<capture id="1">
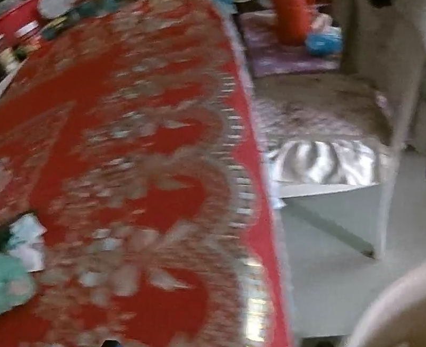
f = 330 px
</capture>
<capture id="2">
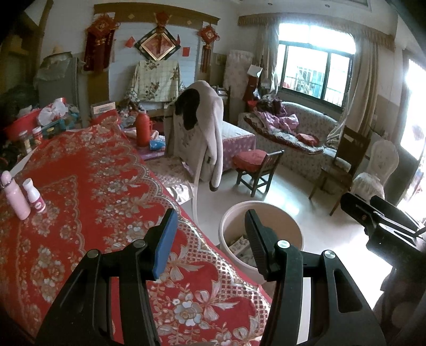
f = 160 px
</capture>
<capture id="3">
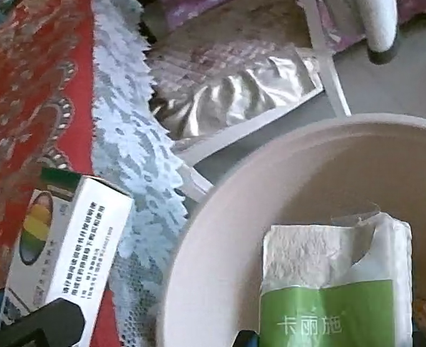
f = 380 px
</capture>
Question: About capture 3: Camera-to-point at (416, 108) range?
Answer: 105.9 centimeters.

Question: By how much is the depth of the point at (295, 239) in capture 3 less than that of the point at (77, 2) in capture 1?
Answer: 105.7 centimeters.

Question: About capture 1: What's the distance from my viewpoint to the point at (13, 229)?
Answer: 28.5 centimeters.

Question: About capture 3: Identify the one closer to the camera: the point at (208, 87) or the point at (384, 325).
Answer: The point at (384, 325).

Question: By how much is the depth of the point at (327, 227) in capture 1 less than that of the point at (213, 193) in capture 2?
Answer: 53.5 centimeters.

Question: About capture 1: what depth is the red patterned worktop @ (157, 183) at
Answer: 32.0 centimeters.

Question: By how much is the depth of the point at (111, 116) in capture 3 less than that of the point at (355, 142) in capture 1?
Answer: 25.2 centimeters.

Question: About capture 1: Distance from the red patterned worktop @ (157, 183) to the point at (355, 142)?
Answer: 57.1 centimeters.

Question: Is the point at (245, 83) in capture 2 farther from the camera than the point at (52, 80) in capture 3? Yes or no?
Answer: Yes.

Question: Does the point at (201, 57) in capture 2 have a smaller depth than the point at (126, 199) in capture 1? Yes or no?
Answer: No.

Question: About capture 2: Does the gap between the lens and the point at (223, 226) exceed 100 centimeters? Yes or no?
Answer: No.

